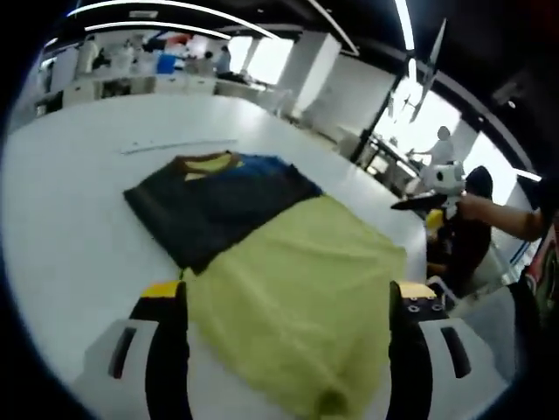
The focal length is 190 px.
Prompt: Which object, the point at (375, 344) or the point at (302, 94), has more distance to the camera?
Options: the point at (302, 94) | the point at (375, 344)
Response: the point at (302, 94)

Prompt: Give the depth of the garment at (289, 263) relative to the camera.
Options: 37 cm | 22 cm
Response: 22 cm

Prompt: How much depth separates the point at (283, 146) from the point at (355, 56)?
Options: 192 cm | 285 cm
Response: 285 cm

Prompt: So how far away from us is the point at (366, 323) in this picture?
Options: 12 cm | 18 cm | 8 cm | 28 cm
Response: 18 cm

Prompt: I'm trying to figure out if the point at (417, 269) or the point at (364, 64) is closer to the camera. Which?
Options: the point at (417, 269) | the point at (364, 64)
Response: the point at (417, 269)

